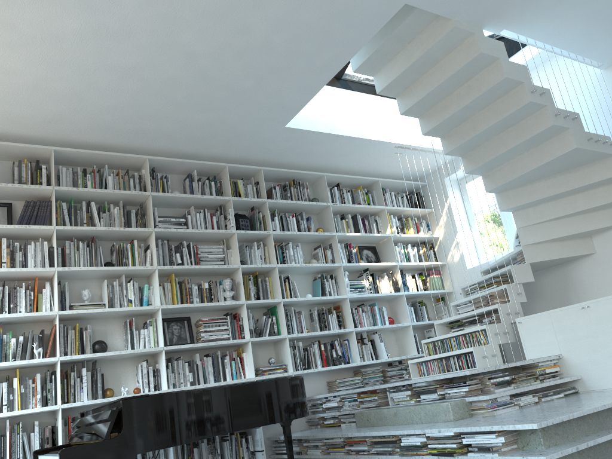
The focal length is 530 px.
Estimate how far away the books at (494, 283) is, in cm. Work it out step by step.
Endpoints: (479, 287), (509, 281)
True size ≈ 32.0 cm
Size in pixels = √((509 - 479)² + (287 - 281)²) = 31 px
Distance = focal length × true size / size in pixels = 530 × 32.0 / 31 = 547.1 cm
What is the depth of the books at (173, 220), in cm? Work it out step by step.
Endpoints: (157, 220), (186, 221)
True size ≈ 29.1 cm
Size in pixels = √((186 - 157)² + (221 - 220)²) = 29 px
Distance = focal length × true size / size in pixels = 530 × 29.1 / 29 = 531.8 cm
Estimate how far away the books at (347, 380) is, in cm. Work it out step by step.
Endpoints: (327, 382), (362, 381)
True size ≈ 37.9 cm
Size in pixels = √((362 - 327)² + (382 - 381)²) = 35 px
Distance = focal length × true size / size in pixels = 530 × 37.9 / 35 = 573.9 cm
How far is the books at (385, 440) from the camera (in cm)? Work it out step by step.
Endpoints: (369, 440), (400, 440)
True size ≈ 22.9 cm
Size in pixels = 400 - 369 = 31 px
Distance = focal length × true size / size in pixels = 530 × 22.9 / 31 = 391.5 cm
